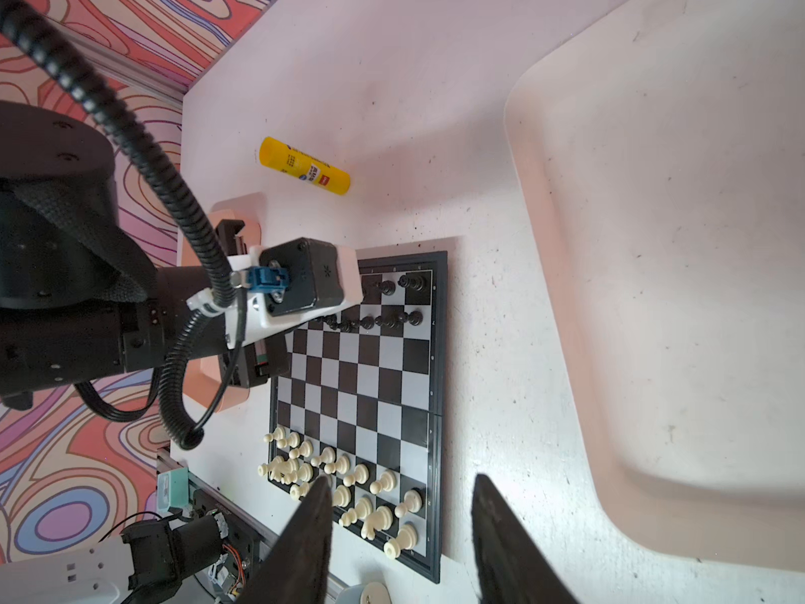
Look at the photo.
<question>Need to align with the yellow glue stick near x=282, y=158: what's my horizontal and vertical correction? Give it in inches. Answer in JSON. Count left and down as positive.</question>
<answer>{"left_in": 4.1, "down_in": -2.2}</answer>
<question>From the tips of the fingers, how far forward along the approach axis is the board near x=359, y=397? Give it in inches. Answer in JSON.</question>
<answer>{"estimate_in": 7.7}</answer>
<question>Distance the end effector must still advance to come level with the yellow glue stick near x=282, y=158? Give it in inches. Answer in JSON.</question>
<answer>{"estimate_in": 11.0}</answer>
